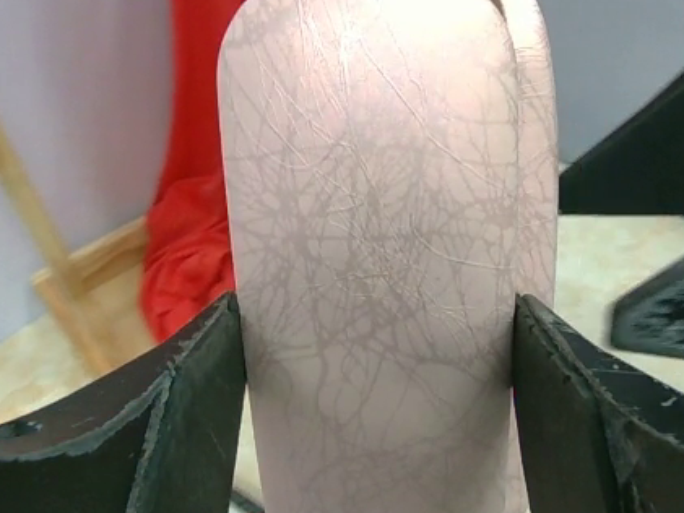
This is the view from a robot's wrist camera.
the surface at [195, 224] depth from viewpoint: 68.6 cm
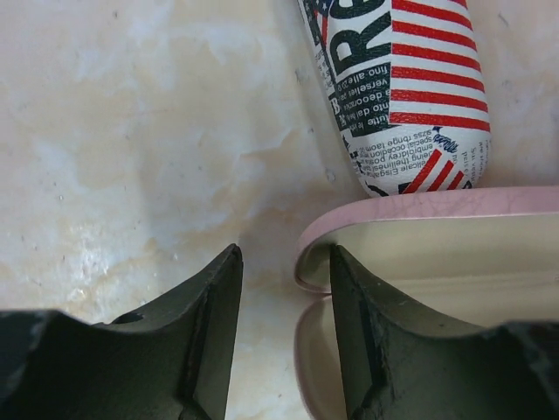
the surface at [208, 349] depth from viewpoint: 8.8 cm
